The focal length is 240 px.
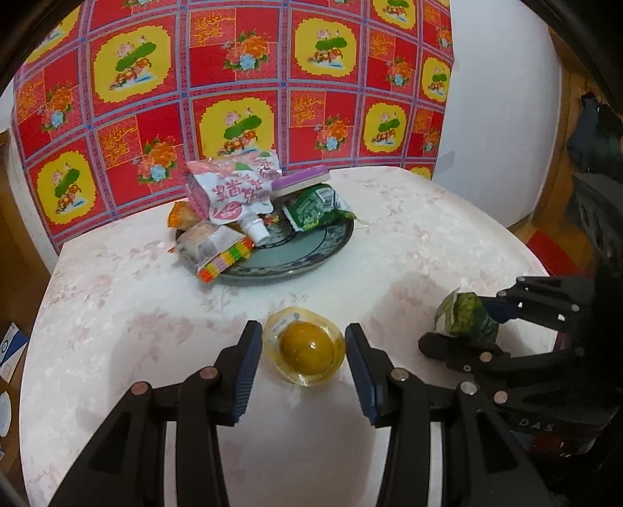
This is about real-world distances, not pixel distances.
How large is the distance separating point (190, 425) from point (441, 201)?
382mm

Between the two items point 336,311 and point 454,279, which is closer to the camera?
point 336,311

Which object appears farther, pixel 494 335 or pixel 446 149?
pixel 446 149

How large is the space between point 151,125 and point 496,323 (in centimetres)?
42.6

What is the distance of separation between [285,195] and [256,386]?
0.579ft

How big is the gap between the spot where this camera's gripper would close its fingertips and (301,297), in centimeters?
4.8

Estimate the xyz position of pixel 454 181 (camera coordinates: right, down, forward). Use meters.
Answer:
(0.488, -0.269, 0.614)

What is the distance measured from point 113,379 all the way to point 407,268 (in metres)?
0.257

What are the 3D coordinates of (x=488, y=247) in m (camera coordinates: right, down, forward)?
(0.233, -0.023, 0.230)

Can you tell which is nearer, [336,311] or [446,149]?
[336,311]

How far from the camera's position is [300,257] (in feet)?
0.665

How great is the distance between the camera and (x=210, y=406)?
0.064 meters

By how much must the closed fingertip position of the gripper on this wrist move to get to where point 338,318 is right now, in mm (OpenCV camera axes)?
(26, 2, 33)

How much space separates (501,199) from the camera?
90.6 centimetres

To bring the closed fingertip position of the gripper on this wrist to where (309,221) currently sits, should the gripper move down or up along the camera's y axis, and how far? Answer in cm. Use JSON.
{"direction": "up", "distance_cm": 7.4}

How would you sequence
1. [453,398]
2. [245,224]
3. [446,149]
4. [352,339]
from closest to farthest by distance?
[453,398]
[352,339]
[245,224]
[446,149]

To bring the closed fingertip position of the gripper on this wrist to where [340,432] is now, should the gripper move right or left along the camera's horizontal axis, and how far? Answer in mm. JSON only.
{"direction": "right", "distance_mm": 21}

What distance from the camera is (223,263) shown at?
0.164 m

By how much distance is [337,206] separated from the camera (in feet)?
0.711

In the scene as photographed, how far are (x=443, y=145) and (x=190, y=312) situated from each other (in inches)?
26.88

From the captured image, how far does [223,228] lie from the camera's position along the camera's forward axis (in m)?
0.169

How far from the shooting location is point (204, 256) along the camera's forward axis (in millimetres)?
158

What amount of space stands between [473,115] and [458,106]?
104 mm

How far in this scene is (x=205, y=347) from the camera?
0.141m

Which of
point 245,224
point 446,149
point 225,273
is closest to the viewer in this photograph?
point 225,273

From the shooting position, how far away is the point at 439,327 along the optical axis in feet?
0.418

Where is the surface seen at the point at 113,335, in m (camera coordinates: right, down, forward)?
(-0.148, 0.055, 0.138)
